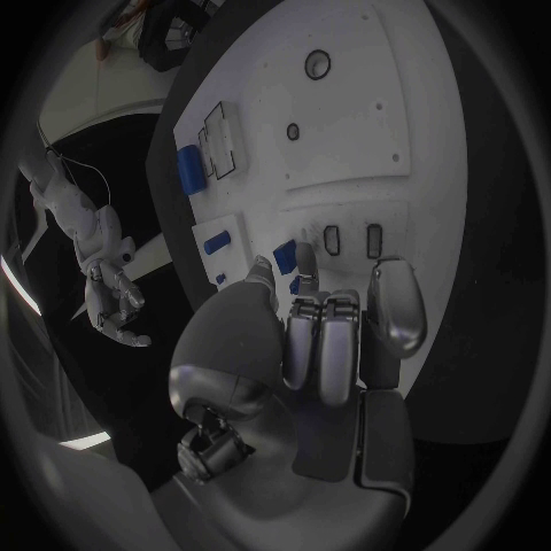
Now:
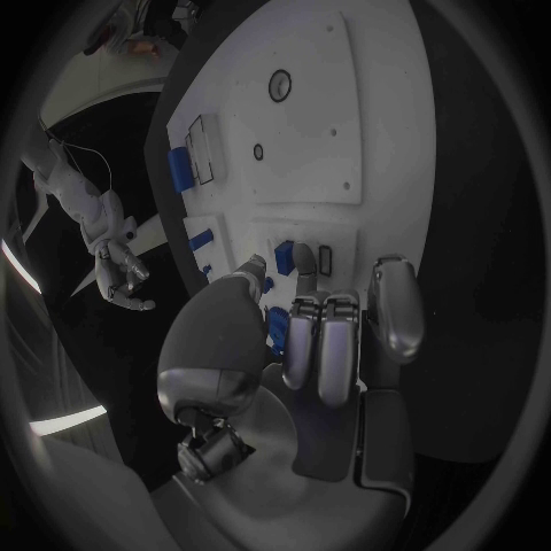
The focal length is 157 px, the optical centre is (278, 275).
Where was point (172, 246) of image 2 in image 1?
[176, 264]
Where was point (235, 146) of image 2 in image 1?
[261, 132]
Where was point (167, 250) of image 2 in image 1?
[169, 272]
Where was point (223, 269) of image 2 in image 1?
[240, 273]
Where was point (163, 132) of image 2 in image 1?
[169, 137]
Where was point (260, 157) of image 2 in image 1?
[294, 137]
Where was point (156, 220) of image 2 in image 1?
[158, 241]
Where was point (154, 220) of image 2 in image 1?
[155, 242]
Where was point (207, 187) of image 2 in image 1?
[222, 185]
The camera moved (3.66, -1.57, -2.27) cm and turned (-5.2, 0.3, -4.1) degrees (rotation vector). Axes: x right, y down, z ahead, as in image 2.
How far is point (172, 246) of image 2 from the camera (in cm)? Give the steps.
Match in image 1: (176, 264)
Lens distortion: too large to triangulate
Estimated depth ≈ 46.5 cm
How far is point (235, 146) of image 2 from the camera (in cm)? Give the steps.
Match in image 1: (261, 132)
Lens distortion: too large to triangulate
Estimated depth ≈ 14.4 cm
